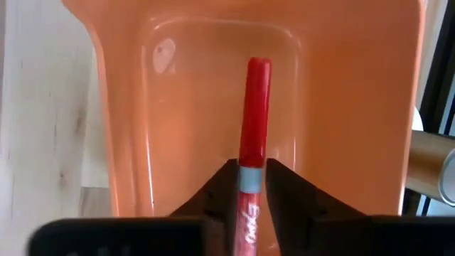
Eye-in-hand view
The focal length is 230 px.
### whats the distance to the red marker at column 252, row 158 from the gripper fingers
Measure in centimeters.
1.6cm

